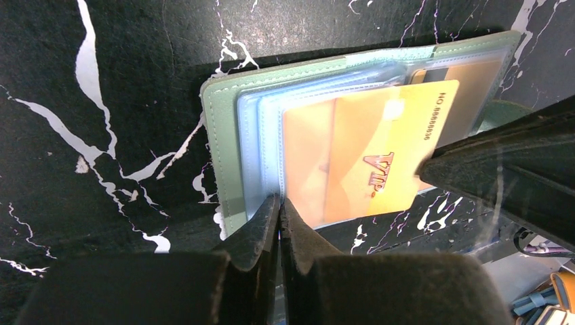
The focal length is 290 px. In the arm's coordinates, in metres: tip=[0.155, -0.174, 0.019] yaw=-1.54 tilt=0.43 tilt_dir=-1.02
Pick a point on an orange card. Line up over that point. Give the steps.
Orange card: pixel (366, 155)
Where the gripper would land: (273, 192)
Error right in the picture ≈ 0.043 m
Error up in the picture ≈ 0.023 m
Picture right, in the arm's axes = (cos(yaw), sin(yaw)) = (cos(-1.54), sin(-1.54)) = (0.031, -1.000)
Picture up, in the arm's axes = (-sin(yaw), cos(yaw)) = (1.000, 0.031)
Move = error right × picture right + error up × picture up = 0.043 × (0.031, -1.000) + 0.023 × (1.000, 0.031) = (0.024, -0.042) m
Goal = tip + move = (0.155, -0.174) + (0.024, -0.042) = (0.179, -0.216) m
Length of the move = √(0.024² + (-0.042)²) = 0.048 m
Already lined up (within 0.02 m)? 0.048 ≥ 0.02, so no
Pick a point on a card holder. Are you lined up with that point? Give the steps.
Card holder: pixel (222, 135)
Where the gripper would land: (273, 192)
Error right in the picture ≈ -0.023 m
Error up in the picture ≈ 0.044 m
Picture right, in the arm's axes = (cos(yaw), sin(yaw)) = (cos(-1.54), sin(-1.54)) = (0.031, -1.000)
Picture up, in the arm's axes = (-sin(yaw), cos(yaw)) = (1.000, 0.031)
Move = error right × picture right + error up × picture up = -0.023 × (0.031, -1.000) + 0.044 × (1.000, 0.031) = (0.043, 0.024) m
Goal = tip + move = (0.155, -0.174) + (0.043, 0.024) = (0.198, -0.150) m
Length of the move = √(0.043² + 0.024²) = 0.049 m
Lined up (within 0.02 m)? 0.049 ≥ 0.02, so no
